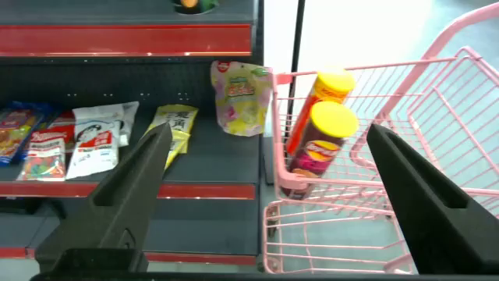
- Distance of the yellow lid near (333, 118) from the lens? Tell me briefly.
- It's 37.2 centimetres away.
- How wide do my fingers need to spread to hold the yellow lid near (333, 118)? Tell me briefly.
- About 6.7 centimetres, judging by the image.
